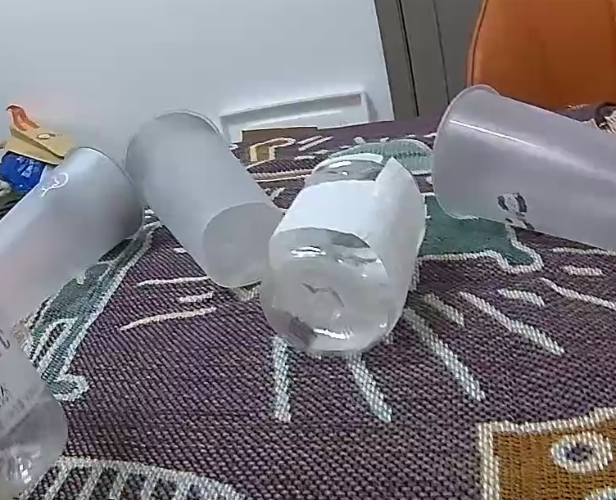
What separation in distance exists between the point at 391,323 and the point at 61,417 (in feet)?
0.458

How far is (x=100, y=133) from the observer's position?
1930 millimetres

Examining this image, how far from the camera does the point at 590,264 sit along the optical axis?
11.61 inches

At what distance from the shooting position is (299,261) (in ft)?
0.849

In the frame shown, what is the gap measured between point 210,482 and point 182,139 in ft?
0.888

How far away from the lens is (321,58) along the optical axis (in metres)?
1.723

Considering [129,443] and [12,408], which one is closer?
[12,408]

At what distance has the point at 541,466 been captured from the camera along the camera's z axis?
0.184 metres

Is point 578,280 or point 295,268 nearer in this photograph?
point 295,268

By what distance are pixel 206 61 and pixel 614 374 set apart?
1739 mm

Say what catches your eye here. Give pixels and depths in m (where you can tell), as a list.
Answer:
- clear bottle (347, 262)
- worktop (380, 409): 0.230 m

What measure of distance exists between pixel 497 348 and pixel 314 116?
1.578 m

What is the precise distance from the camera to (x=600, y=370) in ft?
0.714

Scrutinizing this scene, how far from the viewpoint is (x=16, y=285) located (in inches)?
14.25

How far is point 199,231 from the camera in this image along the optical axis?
33.2 cm

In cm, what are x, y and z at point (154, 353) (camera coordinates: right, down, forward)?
(-7.9, 5.1, 30.3)

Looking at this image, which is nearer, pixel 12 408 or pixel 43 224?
pixel 12 408

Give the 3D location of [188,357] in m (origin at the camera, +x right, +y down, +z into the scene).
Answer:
(-0.058, 0.051, 0.292)
